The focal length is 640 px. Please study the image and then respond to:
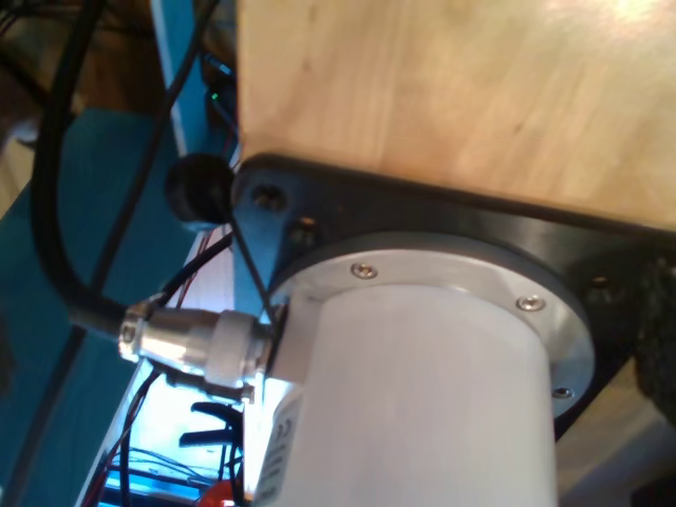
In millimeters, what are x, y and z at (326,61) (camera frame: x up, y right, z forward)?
(52, -2, 170)

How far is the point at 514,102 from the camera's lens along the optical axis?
0.554 feet

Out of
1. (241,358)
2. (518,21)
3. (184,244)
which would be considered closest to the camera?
(518,21)

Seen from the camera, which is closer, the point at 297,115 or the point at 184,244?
the point at 297,115

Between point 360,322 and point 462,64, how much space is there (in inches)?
3.36

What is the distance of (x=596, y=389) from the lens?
9.88 inches

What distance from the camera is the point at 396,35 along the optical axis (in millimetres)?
161

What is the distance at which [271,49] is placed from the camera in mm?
170

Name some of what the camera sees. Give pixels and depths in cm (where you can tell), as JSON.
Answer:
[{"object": "silver connector", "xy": [195, 342], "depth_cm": 21.3}, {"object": "black cable", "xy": [53, 211]}]

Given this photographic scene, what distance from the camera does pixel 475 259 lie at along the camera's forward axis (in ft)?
0.635

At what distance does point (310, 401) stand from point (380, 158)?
8.3cm

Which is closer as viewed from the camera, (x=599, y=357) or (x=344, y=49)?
(x=344, y=49)

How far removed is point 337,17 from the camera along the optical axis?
160 mm

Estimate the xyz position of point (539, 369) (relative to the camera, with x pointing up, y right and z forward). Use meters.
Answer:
(-0.036, 0.066, 0.209)

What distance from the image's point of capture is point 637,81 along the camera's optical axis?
6.26 inches

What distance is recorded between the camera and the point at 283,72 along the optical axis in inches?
6.87

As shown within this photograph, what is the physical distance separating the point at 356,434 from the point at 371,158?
8.3cm

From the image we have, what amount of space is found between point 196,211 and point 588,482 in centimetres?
23.8
